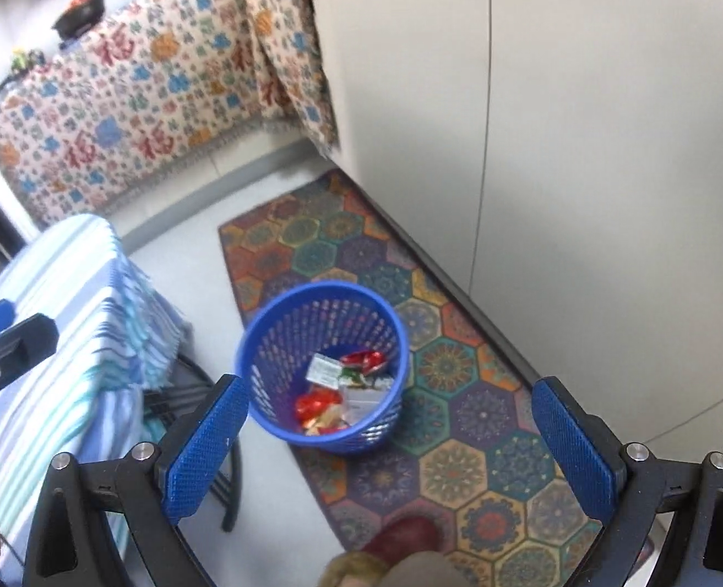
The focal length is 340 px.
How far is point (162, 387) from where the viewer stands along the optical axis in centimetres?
48.7

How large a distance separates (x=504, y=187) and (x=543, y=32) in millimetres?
218

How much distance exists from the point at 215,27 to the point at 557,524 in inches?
58.90

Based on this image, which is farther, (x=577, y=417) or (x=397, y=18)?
(x=397, y=18)

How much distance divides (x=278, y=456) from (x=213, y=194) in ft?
3.10

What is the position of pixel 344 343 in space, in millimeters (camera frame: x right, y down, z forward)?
(-33, 94, 647)

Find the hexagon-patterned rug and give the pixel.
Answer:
[473, 413]

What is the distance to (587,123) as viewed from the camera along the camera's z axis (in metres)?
0.24

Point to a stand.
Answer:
(77,336)

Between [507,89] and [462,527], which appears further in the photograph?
[462,527]

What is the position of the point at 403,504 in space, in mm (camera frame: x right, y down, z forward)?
(73, 403, 559)

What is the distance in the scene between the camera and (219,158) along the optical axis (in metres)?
1.07

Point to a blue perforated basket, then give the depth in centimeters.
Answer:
[275,336], 58.8 centimeters

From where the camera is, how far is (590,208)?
0.29 meters

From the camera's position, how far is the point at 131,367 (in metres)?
0.40

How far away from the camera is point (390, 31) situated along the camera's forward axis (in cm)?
41.3

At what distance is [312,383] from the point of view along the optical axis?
69.0 centimetres

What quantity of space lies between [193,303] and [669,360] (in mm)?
1078

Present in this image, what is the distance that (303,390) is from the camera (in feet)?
2.24

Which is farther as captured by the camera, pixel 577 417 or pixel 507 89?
pixel 507 89
